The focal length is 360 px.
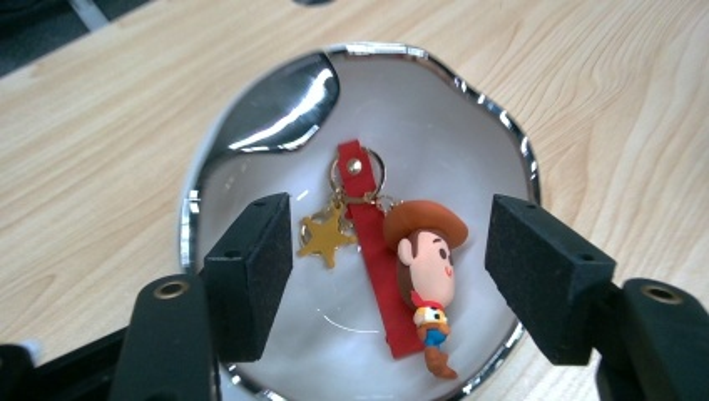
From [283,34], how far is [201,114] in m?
0.09

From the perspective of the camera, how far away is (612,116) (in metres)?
0.25

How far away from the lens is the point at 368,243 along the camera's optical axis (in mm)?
179

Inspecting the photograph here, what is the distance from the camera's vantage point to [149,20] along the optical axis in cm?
29.8

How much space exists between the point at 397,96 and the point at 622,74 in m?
0.21

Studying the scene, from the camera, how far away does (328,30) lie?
0.29m

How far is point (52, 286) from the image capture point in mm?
202

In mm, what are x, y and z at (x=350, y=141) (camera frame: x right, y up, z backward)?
(-2, 31, -187)

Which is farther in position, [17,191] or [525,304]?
[17,191]

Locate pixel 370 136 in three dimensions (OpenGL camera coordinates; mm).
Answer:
(8, 33, -184)

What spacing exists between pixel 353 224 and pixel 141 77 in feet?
0.69

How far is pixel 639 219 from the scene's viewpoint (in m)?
0.21

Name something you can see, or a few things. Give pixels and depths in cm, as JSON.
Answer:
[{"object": "cowboy keychain", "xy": [402, 268], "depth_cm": 15.1}, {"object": "bowl", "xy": [251, 107], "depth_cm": 10.5}]

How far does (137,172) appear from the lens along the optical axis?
0.23 m

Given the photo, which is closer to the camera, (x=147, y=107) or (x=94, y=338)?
(x=94, y=338)

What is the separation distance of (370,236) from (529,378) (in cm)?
10.6

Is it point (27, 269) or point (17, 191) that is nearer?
point (27, 269)

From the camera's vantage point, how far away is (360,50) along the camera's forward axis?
0.13 meters
